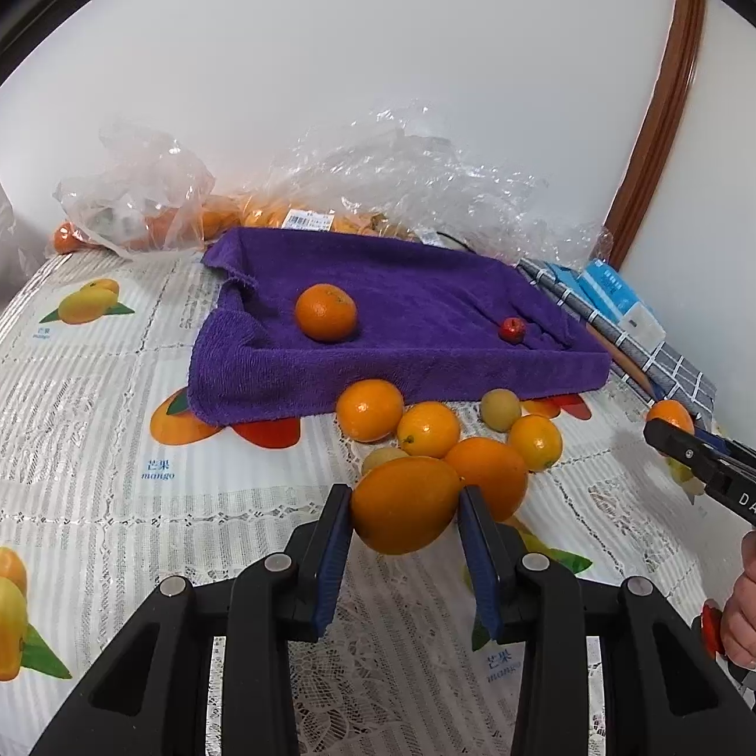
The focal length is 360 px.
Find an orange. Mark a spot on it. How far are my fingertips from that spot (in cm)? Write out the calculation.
Where the fingertips would meet: pixel (405, 496), depth ≈ 13.1 cm
Orange: pixel (403, 505), depth ≈ 10.5 cm
Ahead = object depth - fingertip depth = 10.5 - 13.1 = -2.6 cm
Right of the fingertips ≈ 0.0 cm
Down from the fingertips ≈ -0.4 cm
Total distance = sqrt(ahead^2 + right^2 + down^2) = sqrt((-2.6)^2 + 0.0^2 + (-0.4)^2) = 2.6 cm
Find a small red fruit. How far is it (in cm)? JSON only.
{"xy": [513, 329], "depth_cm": 31.1}
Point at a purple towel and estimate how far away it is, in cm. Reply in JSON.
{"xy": [432, 308], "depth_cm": 31.9}
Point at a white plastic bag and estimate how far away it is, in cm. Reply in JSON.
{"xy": [144, 208], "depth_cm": 19.8}
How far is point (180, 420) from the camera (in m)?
0.16
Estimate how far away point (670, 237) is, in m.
0.54
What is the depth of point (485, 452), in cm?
15.5
